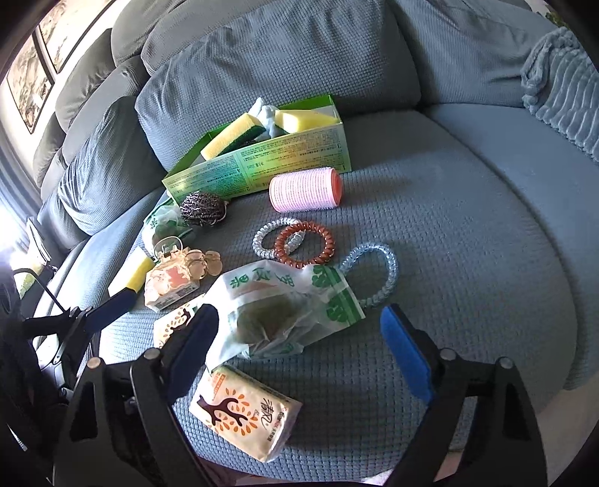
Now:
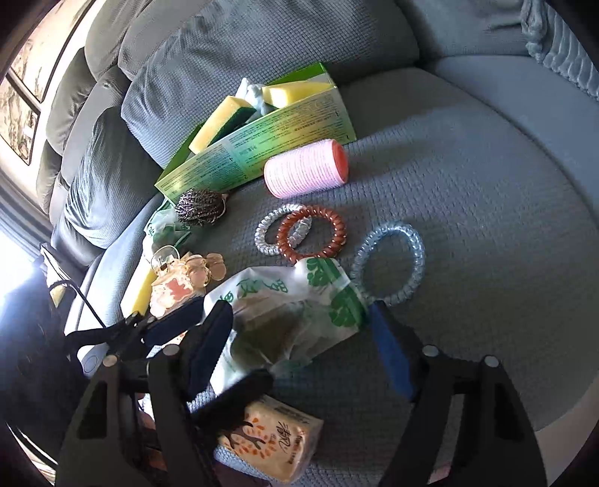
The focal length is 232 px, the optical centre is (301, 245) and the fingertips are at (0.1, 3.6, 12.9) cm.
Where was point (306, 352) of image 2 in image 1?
[299, 339]
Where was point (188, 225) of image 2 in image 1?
[189, 223]
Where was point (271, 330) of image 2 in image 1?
[276, 312]
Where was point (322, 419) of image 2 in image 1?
[301, 401]
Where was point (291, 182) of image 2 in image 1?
[292, 199]
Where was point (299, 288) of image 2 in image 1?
[303, 285]
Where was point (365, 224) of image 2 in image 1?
[351, 241]
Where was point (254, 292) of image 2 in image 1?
[265, 279]
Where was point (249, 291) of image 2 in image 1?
[262, 277]
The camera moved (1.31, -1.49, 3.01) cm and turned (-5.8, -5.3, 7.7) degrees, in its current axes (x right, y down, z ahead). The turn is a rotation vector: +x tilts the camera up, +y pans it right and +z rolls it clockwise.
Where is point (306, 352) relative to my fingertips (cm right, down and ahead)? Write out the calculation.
Same point in image 1: (299, 339)
Lens distortion: too large to triangulate
Estimated depth: about 11.3 cm
Right of the camera: about 0.3 cm
Down from the camera: about 5.7 cm
From the fingertips = (right, down, depth) - fingertips = (0.3, 5.7, 11.3) - (0.1, 3.6, 12.9) = (0.2, 2.1, -1.6) cm
Between the fingers? maybe
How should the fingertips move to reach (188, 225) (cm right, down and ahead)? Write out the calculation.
Same point in image 1: (189, 223)
Lens distortion: small
With the camera's turn undone = (189, 223) rotated by (5.8, 5.3, -7.7) degrees = (210, 214)
Parallax in x = 210 - 188 = 22 px
Pixels from centre = 210 - 301 = -91 px
Depth = (focal length * move right - pixels from centre * move ahead) / parallax = (232 * 1.31 - (-91) * 3.01) / 22 = (303.92 - (-273.91)) / 22 = 577.83 / 22 = 26.3 cm
Right of the camera: about -14.1 cm
Down from the camera: about -2.4 cm
From the fingertips = (right, down, depth) - fingertips = (-14.1, -2.4, 26.3) - (0.1, 3.6, 12.9) = (-14.2, -6.0, 13.4) cm
Between the fingers? no
